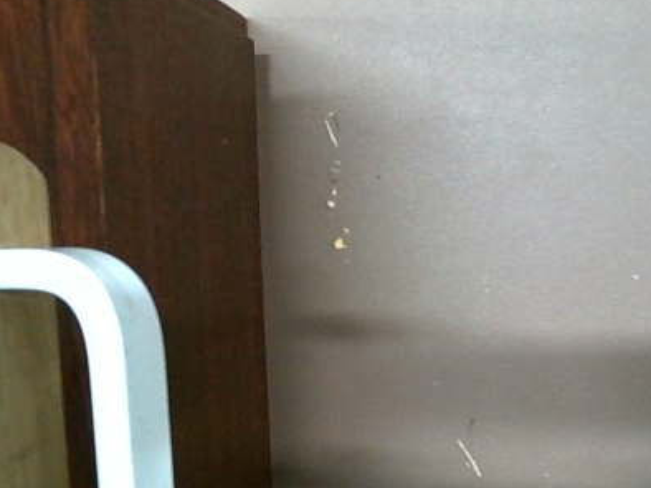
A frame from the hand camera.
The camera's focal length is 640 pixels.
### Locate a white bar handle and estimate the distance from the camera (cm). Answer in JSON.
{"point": [137, 434], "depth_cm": 12}

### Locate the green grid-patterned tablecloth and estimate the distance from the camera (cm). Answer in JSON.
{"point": null, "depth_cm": null}

